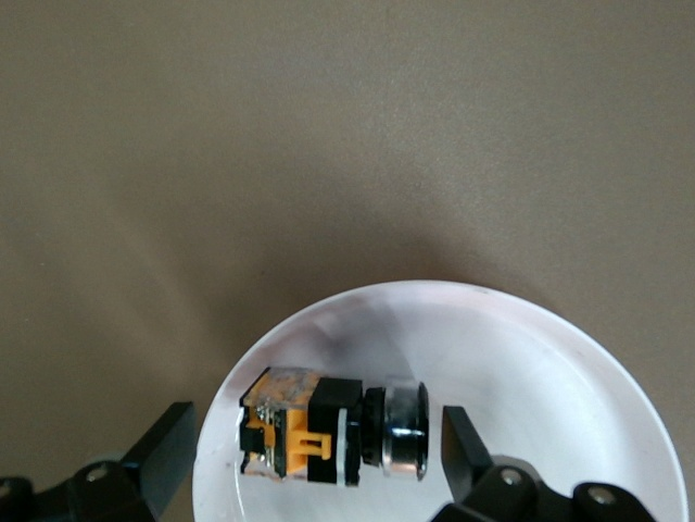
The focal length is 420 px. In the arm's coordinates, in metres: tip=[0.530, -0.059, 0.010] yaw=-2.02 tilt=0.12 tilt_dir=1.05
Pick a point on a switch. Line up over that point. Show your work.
Switch: at (325, 442)
Spot straight below the gripper: (322, 416)
Offset right in the image ≈ 0.005 m
Offset up in the image ≈ 0.002 m
Image right, in the arm's axes = (cos(yaw), sin(yaw)) = (cos(-2.02), sin(-2.02)) = (-0.434, -0.901)
Image up, in the arm's axes = (-sin(yaw), cos(yaw)) = (0.901, -0.434)
Move = offset right · image right + offset up · image up = 0.005 · (-0.434, -0.901) + 0.002 · (0.901, -0.434) = (0.000, -0.005) m
New position = tip + move = (0.530, -0.059) + (0.000, -0.005) = (0.530, -0.064) m
Distance to move = √(0.000² + (-0.005)²) = 0.005 m
Lined up before the move (within 0.02 m)? 0.005 < 0.02, so yes
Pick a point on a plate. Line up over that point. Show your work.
Plate: at (520, 360)
Spot straight below the gripper: (322, 416)
Offset right in the image ≈ 0.076 m
Offset up in the image ≈ 0.022 m
Image right, in the arm's axes = (cos(yaw), sin(yaw)) = (cos(-2.02), sin(-2.02)) = (-0.434, -0.901)
Image up, in the arm's axes = (-sin(yaw), cos(yaw)) = (0.901, -0.434)
Move = offset right · image right + offset up · image up = 0.076 · (-0.434, -0.901) + 0.022 · (0.901, -0.434) = (-0.013, -0.078) m
New position = tip + move = (0.530, -0.059) + (-0.013, -0.078) = (0.517, -0.137) m
Distance to move = √((-0.013)² + (-0.078)²) = 0.079 m
Lined up before the move (within 0.02 m)? 0.079 ≥ 0.02, so no
